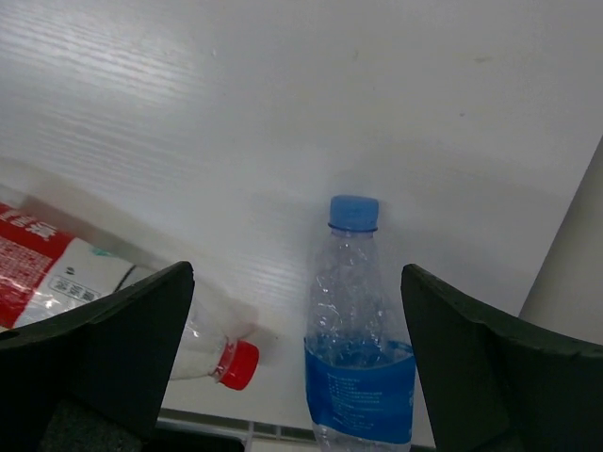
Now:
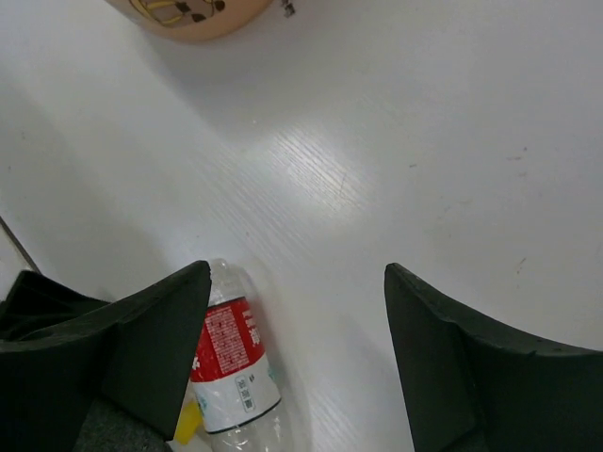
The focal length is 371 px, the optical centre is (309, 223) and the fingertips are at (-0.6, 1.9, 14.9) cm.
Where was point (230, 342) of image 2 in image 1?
[5, 256]
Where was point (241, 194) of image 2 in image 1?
out of view
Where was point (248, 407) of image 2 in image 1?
[90, 299]
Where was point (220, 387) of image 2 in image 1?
[41, 305]
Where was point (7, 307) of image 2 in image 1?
out of view
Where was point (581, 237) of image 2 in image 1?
out of view
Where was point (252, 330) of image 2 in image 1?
[34, 226]
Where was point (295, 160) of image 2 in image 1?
out of view
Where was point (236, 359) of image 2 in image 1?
[30, 267]
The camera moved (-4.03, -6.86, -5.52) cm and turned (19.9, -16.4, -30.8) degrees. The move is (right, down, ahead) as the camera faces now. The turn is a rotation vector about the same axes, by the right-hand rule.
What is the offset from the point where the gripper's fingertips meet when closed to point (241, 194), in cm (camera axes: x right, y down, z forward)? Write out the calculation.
Match in image 1: out of view, so can't triangulate
Estimated depth ≈ 35.4 cm
Right of the camera = (x − centre x) × depth / focal length = (241 − 309) × 35.4 / 371 = -6.5 cm
Down from the camera = (y − centre y) × depth / focal length = (194 − 223) × 35.4 / 371 = -2.8 cm
From the fingertips = (right, down, depth) − fingertips = (-6.5, -2.8, 35.4) − (-0.6, 1.9, 14.9) = (-5.9, -4.7, 20.5) cm
Between the fingers? no
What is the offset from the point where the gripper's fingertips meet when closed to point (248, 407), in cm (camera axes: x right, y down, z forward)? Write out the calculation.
Match in image 1: (90, 299)
Lens distortion: small
Corrected for the turn = (90, 299) rotated by (-19.9, 16.4, 30.8) degrees = (161, 326)
Parallax in x = 161 − 248 = -87 px
Pixels from centre = 161 − 309 = -148 px
Depth = (focal length × move right − pixels from centre × move ahead) / parallax = (371 × (-4.03) − (-148) × (-5.52)) / (-87) = (-1495.13 − 816.96) / (-87) = -2312.09 / (-87) = 26.6 cm
Right of the camera ≈ -4.5 cm
Down from the camera ≈ 13.3 cm
From the fingertips = (right, down, depth) − fingertips = (-4.5, 13.3, 26.6) − (-0.6, 1.9, 14.9) = (-3.9, 11.4, 11.7) cm
Between the fingers? no
